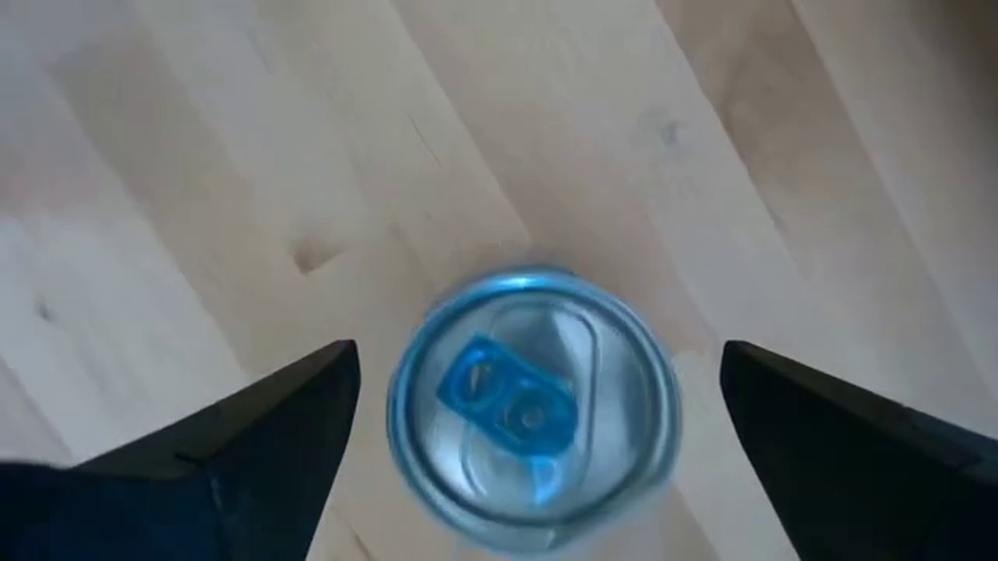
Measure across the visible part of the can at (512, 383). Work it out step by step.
Physical size ≈ 11.6 cm
Edges: (449, 296), (608, 516)
Size in pixels = √((608 − 449)² + (516 − 296)²) = 271 px
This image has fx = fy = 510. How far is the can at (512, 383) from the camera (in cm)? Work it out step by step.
Depth = focal length × physical size ÷ size in pixels = 510 × 11.6 ÷ 271 = 21.8 cm
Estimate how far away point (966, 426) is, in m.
0.216
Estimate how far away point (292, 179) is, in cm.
21.9
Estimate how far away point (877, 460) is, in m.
0.071
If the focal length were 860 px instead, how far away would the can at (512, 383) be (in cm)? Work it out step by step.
Depth = focal length × physical size ÷ size in pixels = 860 × 11.6 ÷ 271 = 36.8 cm
